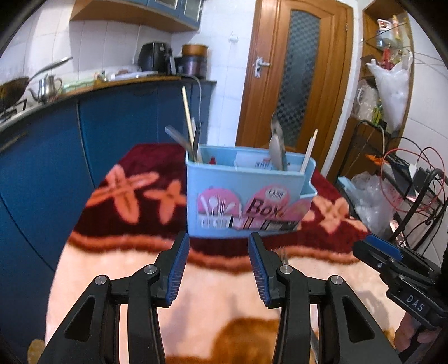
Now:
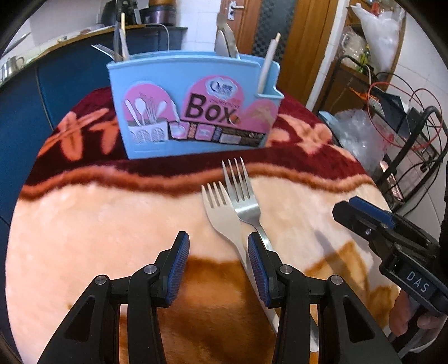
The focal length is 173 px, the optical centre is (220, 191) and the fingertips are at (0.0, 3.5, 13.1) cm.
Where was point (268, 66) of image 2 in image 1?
[306, 163]
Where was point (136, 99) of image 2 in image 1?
[211, 197]
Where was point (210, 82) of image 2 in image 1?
[269, 190]
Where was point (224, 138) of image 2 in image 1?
[269, 227]
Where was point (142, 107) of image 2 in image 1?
[214, 203]
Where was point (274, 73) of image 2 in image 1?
[310, 170]
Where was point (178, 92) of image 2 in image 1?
[245, 196]
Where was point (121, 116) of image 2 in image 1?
[192, 204]
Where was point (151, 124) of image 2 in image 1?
[218, 215]
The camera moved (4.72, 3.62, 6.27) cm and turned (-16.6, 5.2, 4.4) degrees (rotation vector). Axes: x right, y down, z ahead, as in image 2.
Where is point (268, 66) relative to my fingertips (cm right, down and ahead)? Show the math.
Same point in image 1: (306, 163)
Lens distortion: too large to triangulate
Depth by eye: about 17.2 cm
Right of the camera: about 6.2 cm
Down from the camera: about -16.0 cm
From the fingertips = (right, down, depth) - fingertips = (6.2, -16.0, 17.2) - (0.0, 3.5, 13.1) = (6.2, -19.5, 4.1) cm
Between the fingers? no
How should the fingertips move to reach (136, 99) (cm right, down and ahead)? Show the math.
Same point in image 1: (211, 197)
Lens distortion: too large to triangulate
Depth by eye: about 13.1 cm
Right of the camera: about -7.8 cm
Down from the camera: about -8.6 cm
From the fingertips = (right, down, depth) - fingertips = (-7.8, -8.6, 13.1) - (0.0, 3.5, 13.1) = (-7.8, -12.1, 0.0) cm
Between the fingers? no
